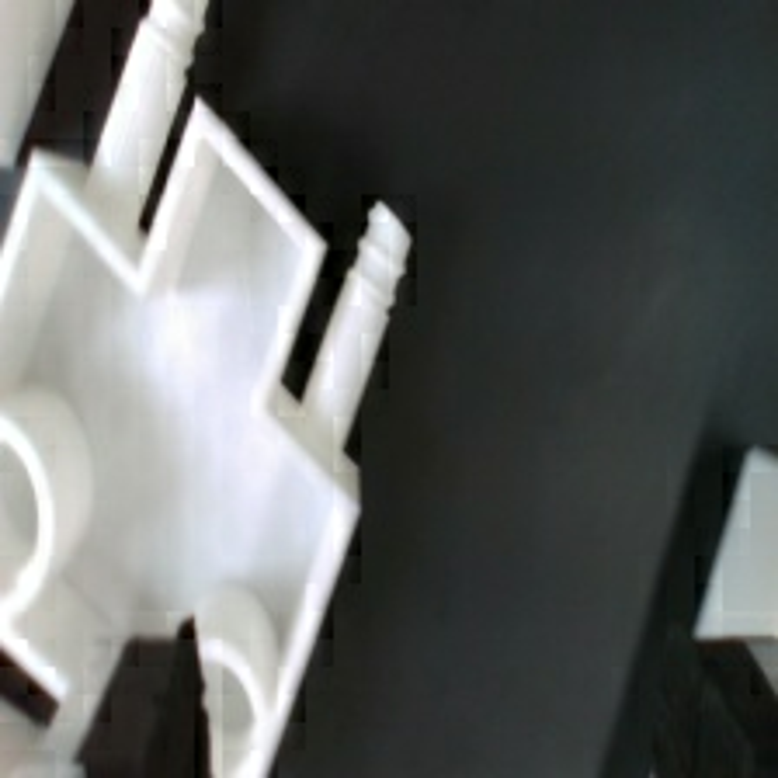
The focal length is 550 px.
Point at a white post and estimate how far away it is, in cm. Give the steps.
Position in the image: (359, 317)
Endpoints: (335, 316), (381, 332)
Apparent size = sqrt((381 - 335)^2 + (332 - 316)^2) = 49 px
Physical size ≈ 1.4 cm
Depth = focal length * physical size / apparent size = 550 * 1.4 / 49 = 15.7 cm
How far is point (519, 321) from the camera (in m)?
0.187
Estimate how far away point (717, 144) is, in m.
0.188
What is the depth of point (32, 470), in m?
0.149
